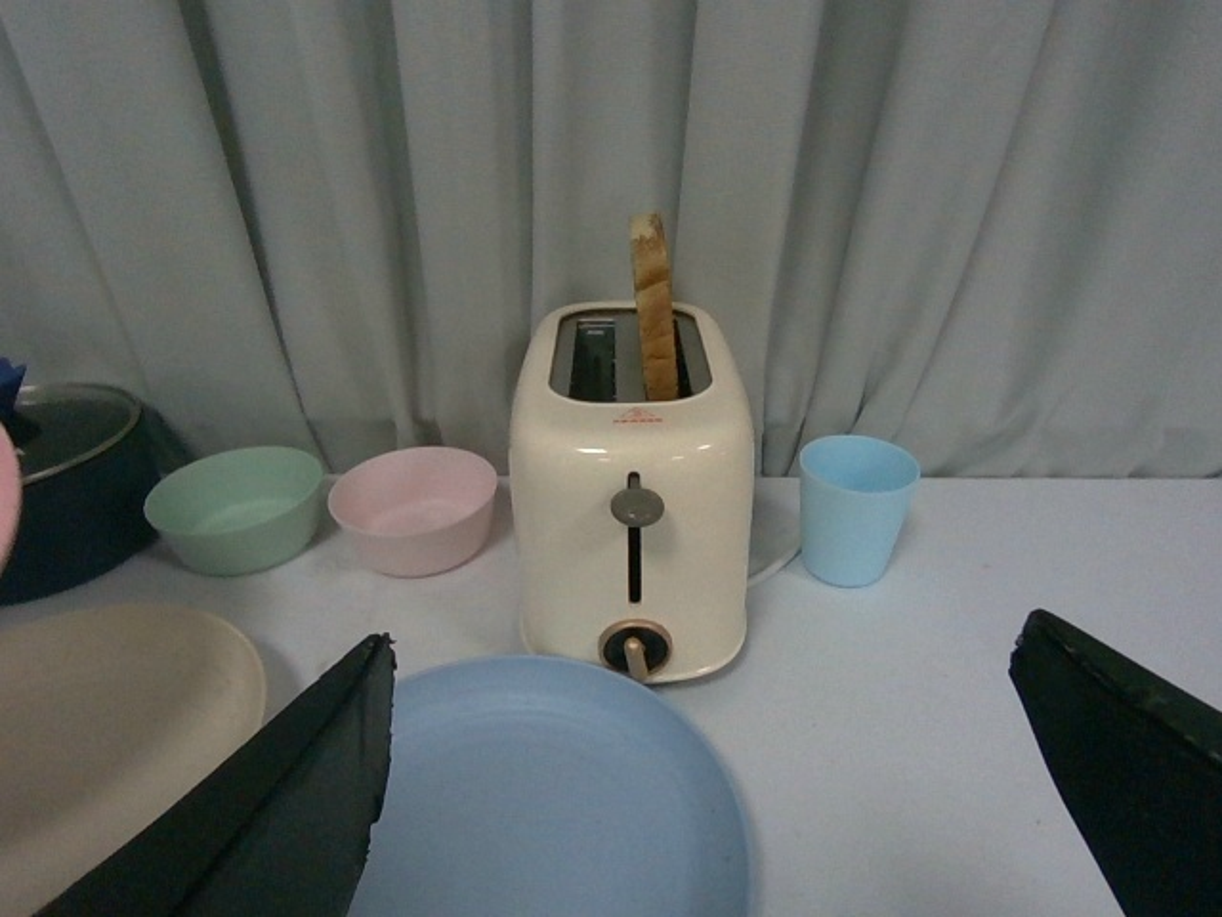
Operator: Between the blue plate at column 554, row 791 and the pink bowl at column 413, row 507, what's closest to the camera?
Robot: the blue plate
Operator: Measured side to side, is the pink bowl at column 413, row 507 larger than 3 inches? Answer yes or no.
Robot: yes
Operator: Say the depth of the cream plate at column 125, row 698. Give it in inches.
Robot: 17 inches
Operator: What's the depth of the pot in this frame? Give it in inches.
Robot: 20 inches
